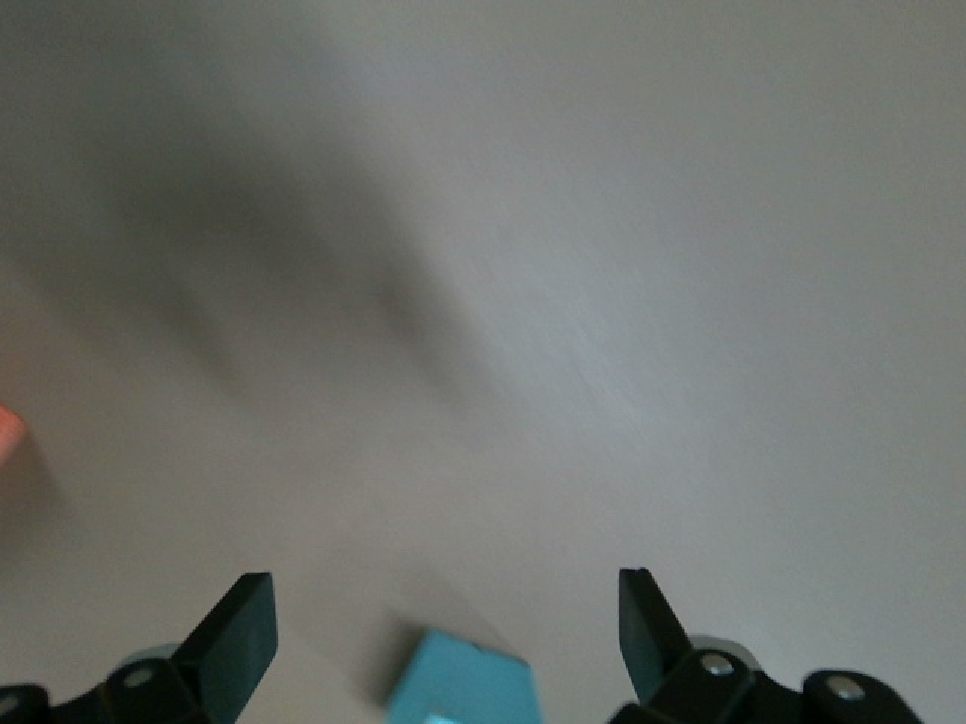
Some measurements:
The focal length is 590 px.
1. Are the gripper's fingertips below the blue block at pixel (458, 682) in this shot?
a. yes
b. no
b
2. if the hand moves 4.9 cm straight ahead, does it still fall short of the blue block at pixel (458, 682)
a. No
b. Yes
b
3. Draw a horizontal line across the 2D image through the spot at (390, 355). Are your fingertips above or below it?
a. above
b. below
b
